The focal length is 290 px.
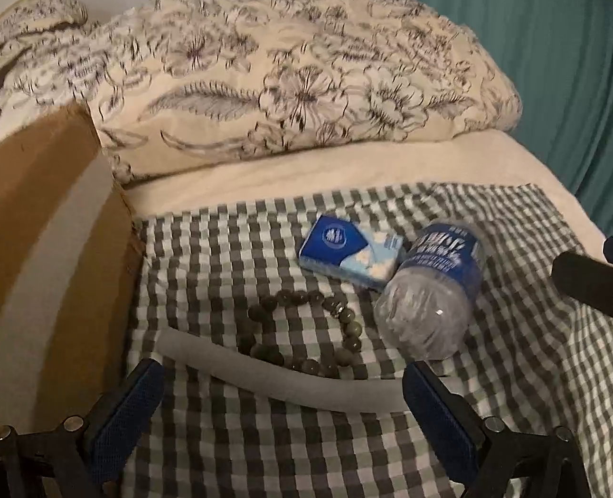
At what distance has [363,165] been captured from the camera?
34.0cm

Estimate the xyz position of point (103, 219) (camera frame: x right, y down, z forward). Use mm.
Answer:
(-132, -23, 158)

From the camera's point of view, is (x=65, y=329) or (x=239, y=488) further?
(x=239, y=488)

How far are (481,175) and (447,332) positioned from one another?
282mm

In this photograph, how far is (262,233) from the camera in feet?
0.845

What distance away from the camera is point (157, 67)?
0.255 m

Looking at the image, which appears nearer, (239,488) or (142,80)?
(239,488)

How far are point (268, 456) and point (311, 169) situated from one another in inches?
11.42

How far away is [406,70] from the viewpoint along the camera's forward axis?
13.21 inches

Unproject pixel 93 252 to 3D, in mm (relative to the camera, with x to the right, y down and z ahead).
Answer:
(-125, -1, 140)

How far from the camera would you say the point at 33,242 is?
3.42 inches

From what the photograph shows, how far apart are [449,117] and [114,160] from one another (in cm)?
45.4

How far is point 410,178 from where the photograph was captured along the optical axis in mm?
323

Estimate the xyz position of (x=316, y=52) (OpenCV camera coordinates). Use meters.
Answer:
(0.019, -0.253, 0.314)

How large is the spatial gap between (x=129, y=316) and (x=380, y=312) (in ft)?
0.618

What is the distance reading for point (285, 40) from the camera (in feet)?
1.015

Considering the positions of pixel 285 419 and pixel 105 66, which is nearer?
pixel 285 419

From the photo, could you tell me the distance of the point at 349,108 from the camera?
0.322 m

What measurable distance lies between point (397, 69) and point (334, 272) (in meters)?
0.304

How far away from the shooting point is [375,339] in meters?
0.195

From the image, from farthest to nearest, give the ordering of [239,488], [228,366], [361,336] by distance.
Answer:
1. [361,336]
2. [228,366]
3. [239,488]

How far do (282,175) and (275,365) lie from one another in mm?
216

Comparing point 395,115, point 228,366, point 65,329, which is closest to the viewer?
point 65,329
